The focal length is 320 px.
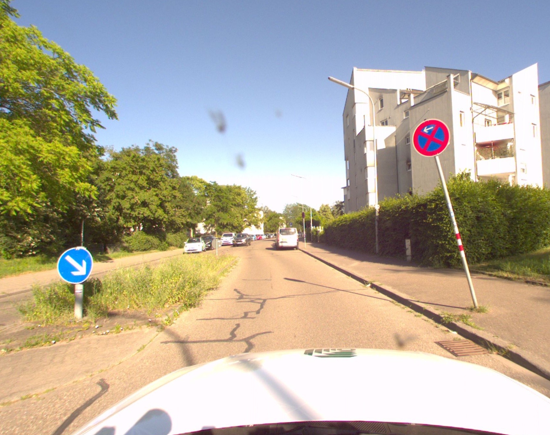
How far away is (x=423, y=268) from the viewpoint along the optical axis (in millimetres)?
9530

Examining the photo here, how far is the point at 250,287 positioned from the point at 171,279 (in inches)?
97.2

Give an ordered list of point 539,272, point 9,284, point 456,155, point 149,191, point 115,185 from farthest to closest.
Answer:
point 149,191, point 115,185, point 456,155, point 9,284, point 539,272

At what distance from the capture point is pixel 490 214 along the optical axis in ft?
30.5

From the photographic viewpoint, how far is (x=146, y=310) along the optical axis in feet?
19.9

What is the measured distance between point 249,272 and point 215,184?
59.8m

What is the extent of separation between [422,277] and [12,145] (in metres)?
17.6

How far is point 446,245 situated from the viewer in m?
9.11

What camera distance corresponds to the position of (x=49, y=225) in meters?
22.6

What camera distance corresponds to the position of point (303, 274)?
11.3 meters

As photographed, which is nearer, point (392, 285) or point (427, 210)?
point (392, 285)

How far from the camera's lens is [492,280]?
665 centimetres

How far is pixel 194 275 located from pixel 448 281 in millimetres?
5927

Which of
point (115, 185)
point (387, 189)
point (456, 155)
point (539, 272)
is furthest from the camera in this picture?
point (387, 189)

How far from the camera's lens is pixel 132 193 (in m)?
29.5

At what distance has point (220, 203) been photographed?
68.3 metres

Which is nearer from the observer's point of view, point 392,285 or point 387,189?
point 392,285

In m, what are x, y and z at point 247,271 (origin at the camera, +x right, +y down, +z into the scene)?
(-0.99, 2.15, 12.97)

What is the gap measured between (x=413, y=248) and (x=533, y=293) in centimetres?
669

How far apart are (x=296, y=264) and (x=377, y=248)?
4249 mm

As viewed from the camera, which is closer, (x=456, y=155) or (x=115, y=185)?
(x=456, y=155)

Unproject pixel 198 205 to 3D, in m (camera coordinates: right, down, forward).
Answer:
(-8.84, -1.40, 40.61)

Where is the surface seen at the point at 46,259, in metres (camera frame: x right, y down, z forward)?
(-12.79, 2.45, 20.46)
